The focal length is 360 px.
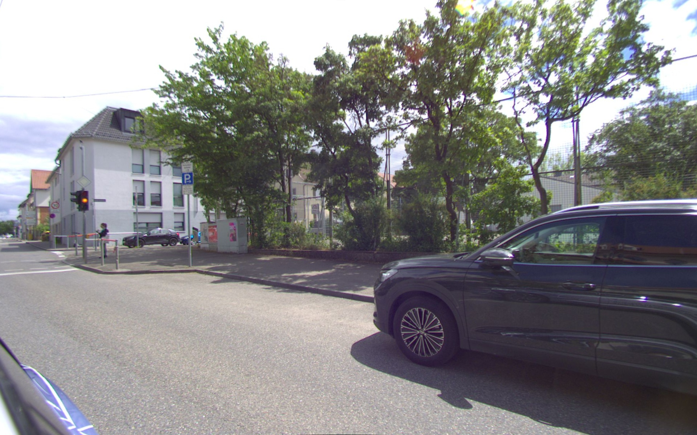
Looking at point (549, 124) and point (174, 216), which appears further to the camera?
point (174, 216)

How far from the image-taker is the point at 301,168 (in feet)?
44.6

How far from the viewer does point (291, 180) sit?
623 inches

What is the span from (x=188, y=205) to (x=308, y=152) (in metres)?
24.2

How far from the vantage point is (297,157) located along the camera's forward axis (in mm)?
15160

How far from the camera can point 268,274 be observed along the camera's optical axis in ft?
34.5

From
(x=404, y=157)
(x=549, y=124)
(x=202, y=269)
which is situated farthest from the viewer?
(x=202, y=269)

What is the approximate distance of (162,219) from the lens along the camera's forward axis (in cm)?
3360

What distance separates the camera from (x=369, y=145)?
41.0 ft

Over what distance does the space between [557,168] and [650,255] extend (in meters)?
6.87

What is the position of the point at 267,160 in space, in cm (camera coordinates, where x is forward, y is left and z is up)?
(1691, 352, 254)

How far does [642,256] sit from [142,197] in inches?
1412

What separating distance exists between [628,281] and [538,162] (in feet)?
23.3

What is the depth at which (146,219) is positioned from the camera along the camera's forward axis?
3266 centimetres

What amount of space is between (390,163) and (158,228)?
91.9 ft

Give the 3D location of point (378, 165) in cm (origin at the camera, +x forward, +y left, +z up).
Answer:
(1268, -125, 172)

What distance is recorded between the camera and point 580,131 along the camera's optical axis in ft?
30.0

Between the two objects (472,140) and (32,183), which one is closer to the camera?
(472,140)

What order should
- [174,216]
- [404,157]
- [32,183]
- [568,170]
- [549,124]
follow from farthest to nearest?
[32,183] > [174,216] > [404,157] > [568,170] > [549,124]

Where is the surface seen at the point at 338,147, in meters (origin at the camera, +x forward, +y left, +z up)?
(12.33, 0.15, 2.27)

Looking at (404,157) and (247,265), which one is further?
(247,265)

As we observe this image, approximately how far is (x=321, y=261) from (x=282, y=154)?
17.4 feet

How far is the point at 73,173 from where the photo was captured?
3136cm
